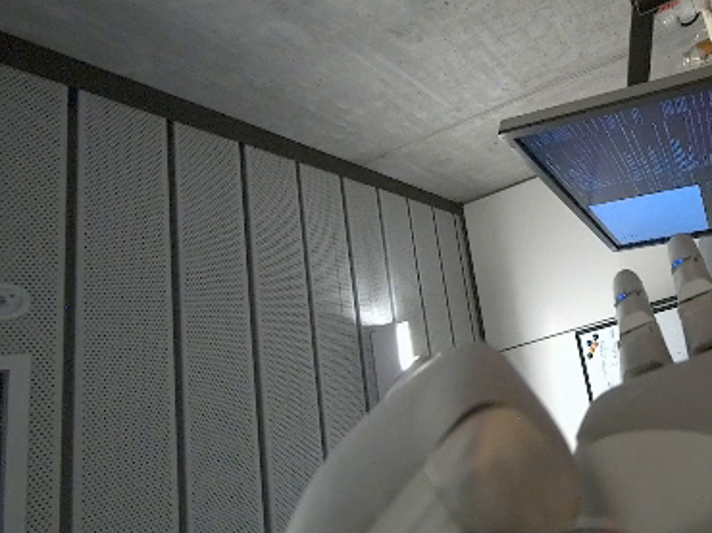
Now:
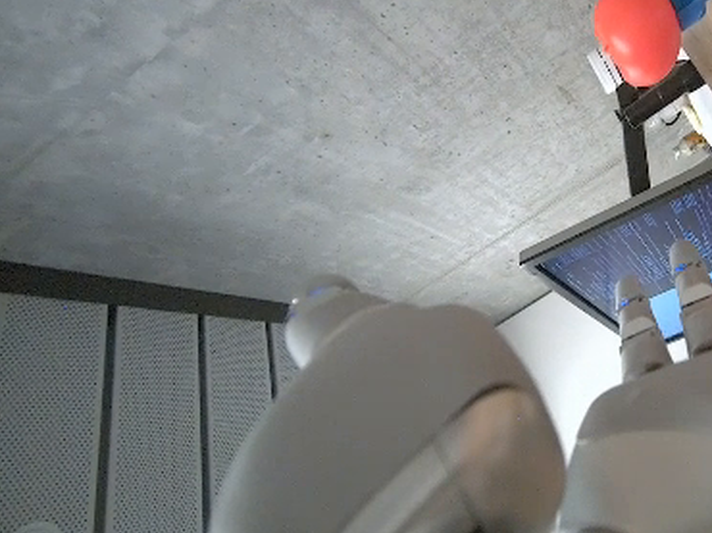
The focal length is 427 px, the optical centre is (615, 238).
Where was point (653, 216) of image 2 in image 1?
[641, 113]
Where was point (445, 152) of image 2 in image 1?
[441, 1]
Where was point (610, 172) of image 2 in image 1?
[615, 64]
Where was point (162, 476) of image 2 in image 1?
[131, 268]
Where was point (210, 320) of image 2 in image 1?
[180, 127]
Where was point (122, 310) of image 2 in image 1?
[84, 95]
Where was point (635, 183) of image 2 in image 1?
[634, 77]
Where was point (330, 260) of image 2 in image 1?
[309, 93]
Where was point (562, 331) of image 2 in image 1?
[540, 222]
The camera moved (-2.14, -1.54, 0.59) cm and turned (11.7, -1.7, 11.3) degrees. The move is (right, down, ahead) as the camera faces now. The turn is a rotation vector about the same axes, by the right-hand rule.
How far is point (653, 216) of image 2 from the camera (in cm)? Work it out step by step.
Same point in image 1: (641, 113)
Lens distortion: small, but non-square pixels can throw off triangulation
Depth ≈ 65.1 cm
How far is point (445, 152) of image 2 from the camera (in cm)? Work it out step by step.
Same point in image 1: (441, 1)
Lens distortion: small, but non-square pixels can throw off triangulation
Depth ≈ 133.1 cm
